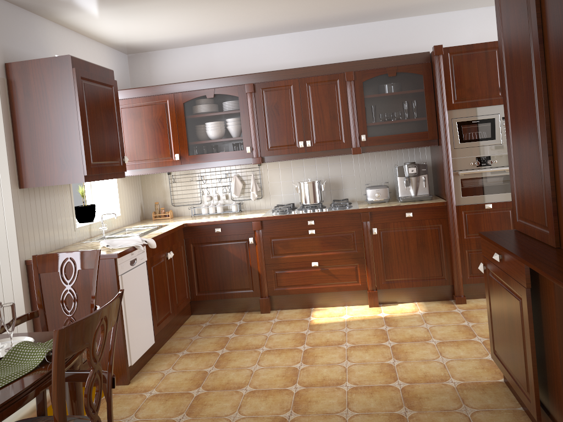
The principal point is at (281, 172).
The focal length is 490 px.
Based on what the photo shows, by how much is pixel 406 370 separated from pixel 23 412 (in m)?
2.20

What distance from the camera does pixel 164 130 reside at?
4.28 metres

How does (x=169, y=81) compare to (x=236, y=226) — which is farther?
(x=169, y=81)

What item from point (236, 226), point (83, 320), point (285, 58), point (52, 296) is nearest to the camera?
point (83, 320)

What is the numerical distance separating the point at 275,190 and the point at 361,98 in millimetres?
1228

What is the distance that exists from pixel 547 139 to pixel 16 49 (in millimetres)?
3085

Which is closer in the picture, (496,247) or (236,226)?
(496,247)

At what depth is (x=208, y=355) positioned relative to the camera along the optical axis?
329cm

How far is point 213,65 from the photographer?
15.3ft

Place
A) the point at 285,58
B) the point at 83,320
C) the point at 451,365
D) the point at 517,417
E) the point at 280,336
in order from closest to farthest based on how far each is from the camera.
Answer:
1. the point at 83,320
2. the point at 517,417
3. the point at 451,365
4. the point at 280,336
5. the point at 285,58

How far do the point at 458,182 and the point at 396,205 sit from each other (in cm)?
52

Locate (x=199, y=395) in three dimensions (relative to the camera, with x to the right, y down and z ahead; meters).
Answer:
(-0.46, 1.26, 2.73)

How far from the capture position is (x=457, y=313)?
3.62 meters

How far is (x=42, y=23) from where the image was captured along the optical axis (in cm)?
343

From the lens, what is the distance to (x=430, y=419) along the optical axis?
7.45ft

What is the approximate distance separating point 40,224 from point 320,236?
209cm

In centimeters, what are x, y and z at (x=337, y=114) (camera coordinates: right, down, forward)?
(47, -49, 408)

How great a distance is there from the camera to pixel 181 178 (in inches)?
186

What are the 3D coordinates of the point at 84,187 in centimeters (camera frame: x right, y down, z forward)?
(-174, 13, 430)

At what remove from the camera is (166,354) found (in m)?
3.39

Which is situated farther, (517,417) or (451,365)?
(451,365)

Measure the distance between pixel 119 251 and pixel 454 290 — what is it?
8.42 ft

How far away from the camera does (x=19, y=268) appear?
295cm
